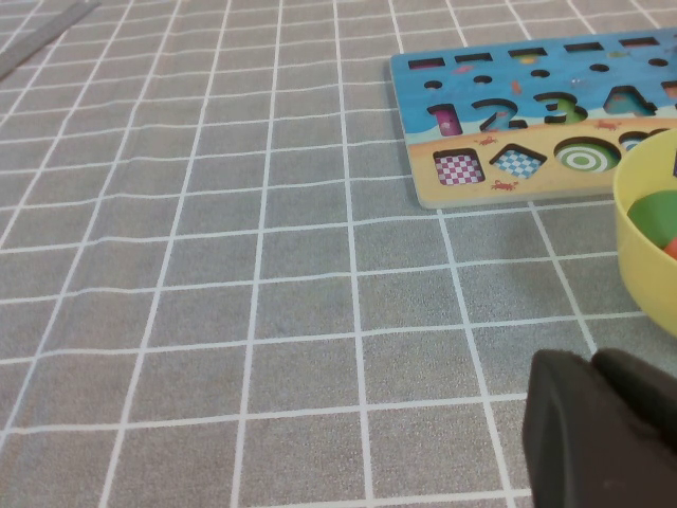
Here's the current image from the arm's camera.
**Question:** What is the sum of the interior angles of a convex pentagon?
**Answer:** 540 degrees

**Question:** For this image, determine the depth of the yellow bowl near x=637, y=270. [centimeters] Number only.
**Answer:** 26.8

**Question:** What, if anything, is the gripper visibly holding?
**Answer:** Nothing visible

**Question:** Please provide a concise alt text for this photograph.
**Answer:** A children's number puzzle board and a yellow container rest on a grey tiled surface, with a dark gripper part at the lower right.

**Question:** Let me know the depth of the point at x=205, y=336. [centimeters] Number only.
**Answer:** 31.2

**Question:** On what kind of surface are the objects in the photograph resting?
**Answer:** They are resting on a grey surface marked with a grid of pale lines, resembling tiles.

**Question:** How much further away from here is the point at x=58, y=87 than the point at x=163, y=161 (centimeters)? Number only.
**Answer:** 10.8

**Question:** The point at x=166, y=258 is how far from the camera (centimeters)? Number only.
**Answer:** 36.0

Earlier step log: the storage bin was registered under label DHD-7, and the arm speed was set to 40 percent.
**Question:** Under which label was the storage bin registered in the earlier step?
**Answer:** The storage bin was registered under label DHD-7.

